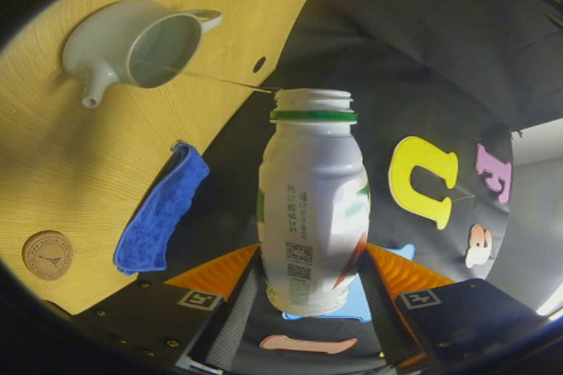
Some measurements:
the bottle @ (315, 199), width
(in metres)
Approx. 0.053 m

